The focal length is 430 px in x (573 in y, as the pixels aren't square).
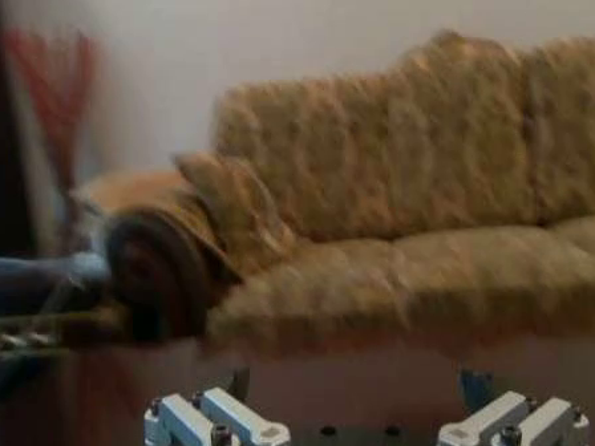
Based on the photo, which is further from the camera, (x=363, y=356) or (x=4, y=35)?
(x=4, y=35)

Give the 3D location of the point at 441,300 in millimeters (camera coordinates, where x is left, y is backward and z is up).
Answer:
(-356, -1037, -144)

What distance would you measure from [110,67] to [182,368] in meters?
1.78

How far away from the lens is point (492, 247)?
118.1 cm

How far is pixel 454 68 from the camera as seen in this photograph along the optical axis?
62.81 inches

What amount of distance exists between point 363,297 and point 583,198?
0.92 metres

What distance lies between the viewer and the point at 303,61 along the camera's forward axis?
1964 millimetres

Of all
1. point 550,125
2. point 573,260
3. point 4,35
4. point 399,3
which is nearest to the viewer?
point 573,260

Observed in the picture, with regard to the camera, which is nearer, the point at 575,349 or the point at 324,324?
the point at 575,349

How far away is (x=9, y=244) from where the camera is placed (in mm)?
2231

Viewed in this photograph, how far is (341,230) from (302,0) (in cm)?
83.9

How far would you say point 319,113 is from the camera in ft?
5.55

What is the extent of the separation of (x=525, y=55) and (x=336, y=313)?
3.595 feet

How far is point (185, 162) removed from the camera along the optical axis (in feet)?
4.31

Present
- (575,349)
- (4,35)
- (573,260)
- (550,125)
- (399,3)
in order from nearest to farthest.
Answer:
(575,349), (573,260), (550,125), (399,3), (4,35)

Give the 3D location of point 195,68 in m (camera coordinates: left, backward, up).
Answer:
(0.471, -2.067, 0.543)

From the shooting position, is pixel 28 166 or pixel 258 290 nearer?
pixel 258 290

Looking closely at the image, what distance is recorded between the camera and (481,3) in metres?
1.79

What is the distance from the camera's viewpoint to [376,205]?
1612 millimetres

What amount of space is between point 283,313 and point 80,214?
1.26 m

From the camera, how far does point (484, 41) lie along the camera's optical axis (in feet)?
5.32

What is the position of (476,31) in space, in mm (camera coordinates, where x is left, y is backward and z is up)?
(-769, -1807, 619)

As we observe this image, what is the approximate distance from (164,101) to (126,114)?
0.666 feet
